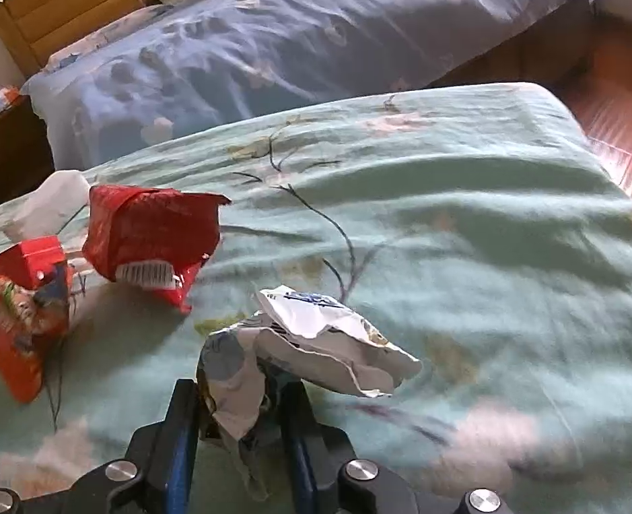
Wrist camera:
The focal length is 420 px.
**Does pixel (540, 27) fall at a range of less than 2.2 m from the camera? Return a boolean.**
True

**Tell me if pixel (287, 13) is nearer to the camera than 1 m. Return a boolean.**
True

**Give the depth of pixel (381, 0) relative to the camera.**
0.560 m

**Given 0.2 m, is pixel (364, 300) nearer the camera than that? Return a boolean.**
True

